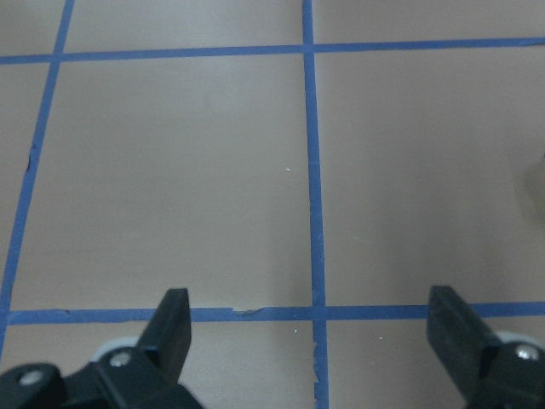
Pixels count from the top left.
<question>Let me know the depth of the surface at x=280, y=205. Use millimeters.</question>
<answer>319 millimeters</answer>
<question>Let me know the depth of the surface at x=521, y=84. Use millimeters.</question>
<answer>348 millimeters</answer>
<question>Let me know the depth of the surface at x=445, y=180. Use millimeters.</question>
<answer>321 millimeters</answer>
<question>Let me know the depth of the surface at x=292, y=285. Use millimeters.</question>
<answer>297 millimeters</answer>
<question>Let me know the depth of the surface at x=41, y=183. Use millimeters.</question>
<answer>332 millimeters</answer>
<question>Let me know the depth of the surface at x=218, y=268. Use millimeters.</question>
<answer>303 millimeters</answer>
